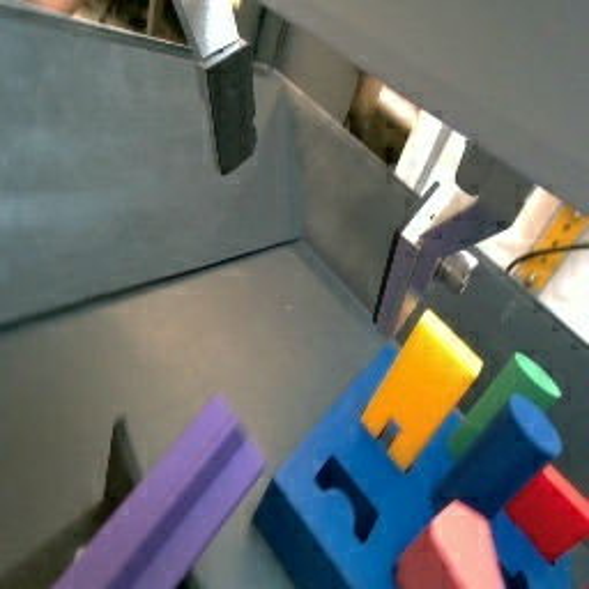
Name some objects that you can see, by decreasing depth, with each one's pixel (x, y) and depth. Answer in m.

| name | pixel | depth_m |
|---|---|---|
| red block | [548, 509] | 0.319 |
| green cylinder | [523, 376] | 0.307 |
| yellow block | [433, 369] | 0.288 |
| blue shape sorter board | [337, 514] | 0.269 |
| blue cylinder | [521, 440] | 0.252 |
| pink block | [456, 551] | 0.227 |

